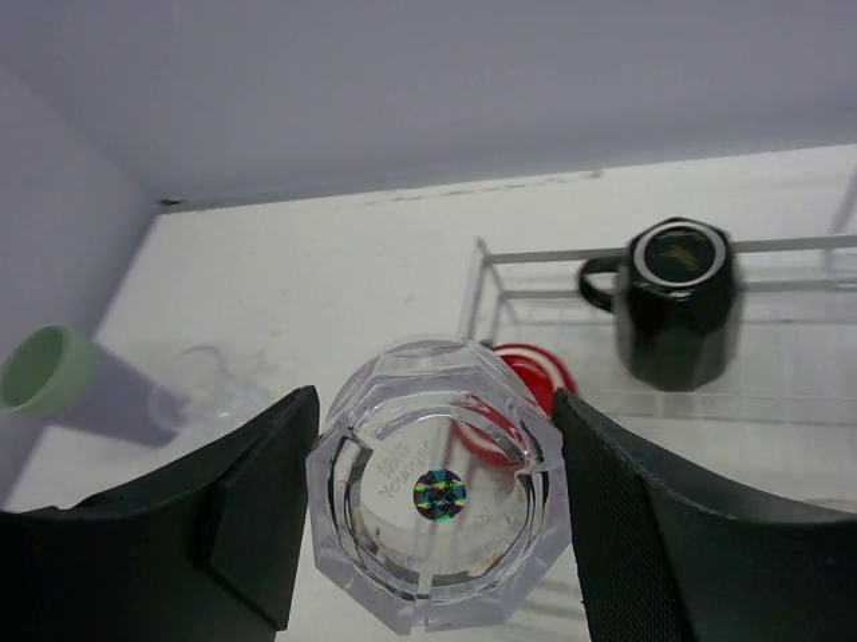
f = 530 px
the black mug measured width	8.6 centimeters
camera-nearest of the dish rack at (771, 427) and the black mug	the black mug
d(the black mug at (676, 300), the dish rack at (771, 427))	16.9 centimeters
